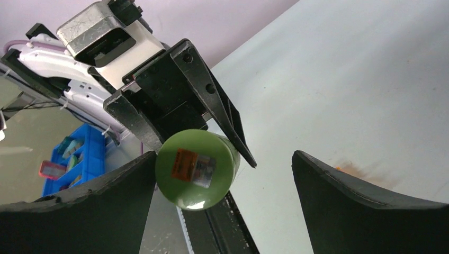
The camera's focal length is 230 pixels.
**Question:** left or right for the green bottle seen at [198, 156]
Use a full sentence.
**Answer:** To grasp the green bottle seen at [198, 156], the jaws have to slide left.

